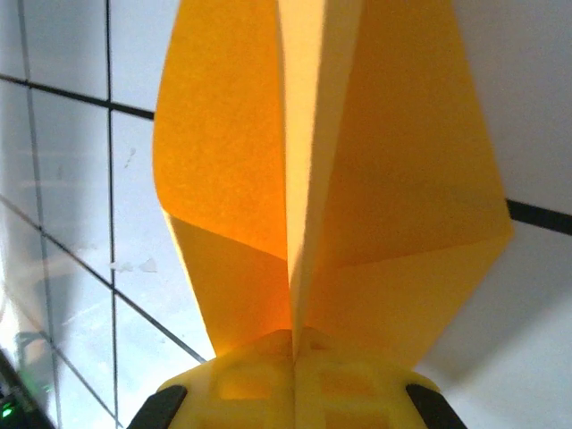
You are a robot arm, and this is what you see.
The estimated depth of pixel (360,364) from the camera is 7 centimeters.
The camera sees pixel (75,371) at a depth of 26 centimeters.
Pixel (448,255) sits 8 centimeters from the camera.
From pixel (474,237) to pixel (26,159) it is 29 centimeters.
